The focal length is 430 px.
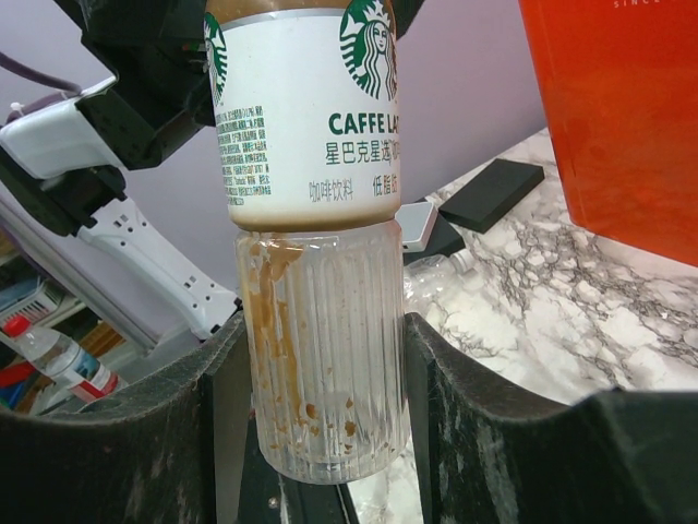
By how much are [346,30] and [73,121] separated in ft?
1.04

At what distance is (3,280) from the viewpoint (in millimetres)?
2297

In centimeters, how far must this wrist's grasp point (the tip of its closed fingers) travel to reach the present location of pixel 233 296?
43.5

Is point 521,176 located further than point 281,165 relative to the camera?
Yes

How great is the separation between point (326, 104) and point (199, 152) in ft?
2.27

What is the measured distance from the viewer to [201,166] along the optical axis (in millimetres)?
739

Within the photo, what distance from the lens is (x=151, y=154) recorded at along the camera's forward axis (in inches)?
11.50

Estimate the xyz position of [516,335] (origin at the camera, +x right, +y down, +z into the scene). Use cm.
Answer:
(20.2, 8.7, 52.6)

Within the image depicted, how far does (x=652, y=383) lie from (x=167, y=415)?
0.49 metres

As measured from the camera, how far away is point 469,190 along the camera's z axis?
2.461 feet

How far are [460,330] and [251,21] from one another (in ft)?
1.70

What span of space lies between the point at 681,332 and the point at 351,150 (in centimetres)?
49.2

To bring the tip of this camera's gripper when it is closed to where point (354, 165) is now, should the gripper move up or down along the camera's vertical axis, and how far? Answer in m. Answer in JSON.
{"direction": "up", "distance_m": 0.045}

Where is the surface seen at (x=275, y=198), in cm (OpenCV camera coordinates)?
(-2.0, -1.7, 10.9)

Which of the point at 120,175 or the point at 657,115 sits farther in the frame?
the point at 120,175

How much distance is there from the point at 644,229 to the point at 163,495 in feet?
1.96

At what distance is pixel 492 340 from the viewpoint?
0.54m

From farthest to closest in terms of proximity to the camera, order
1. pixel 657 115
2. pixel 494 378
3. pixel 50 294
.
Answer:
pixel 50 294
pixel 657 115
pixel 494 378

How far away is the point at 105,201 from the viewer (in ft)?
1.56

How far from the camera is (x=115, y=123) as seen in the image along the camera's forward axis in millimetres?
284

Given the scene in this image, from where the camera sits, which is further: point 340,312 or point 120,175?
point 120,175

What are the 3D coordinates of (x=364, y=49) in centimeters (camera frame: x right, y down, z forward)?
(0.3, -5.3, 10.5)

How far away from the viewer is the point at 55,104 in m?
0.36

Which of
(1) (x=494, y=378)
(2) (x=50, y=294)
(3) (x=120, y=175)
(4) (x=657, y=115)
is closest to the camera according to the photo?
(1) (x=494, y=378)

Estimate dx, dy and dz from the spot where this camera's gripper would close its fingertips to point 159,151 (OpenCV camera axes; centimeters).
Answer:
(-12.5, -9.7, 13.8)

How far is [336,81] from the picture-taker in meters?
0.10

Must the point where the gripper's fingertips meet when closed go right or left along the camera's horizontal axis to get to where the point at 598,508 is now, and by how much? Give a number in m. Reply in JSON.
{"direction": "right", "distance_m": 0.025}
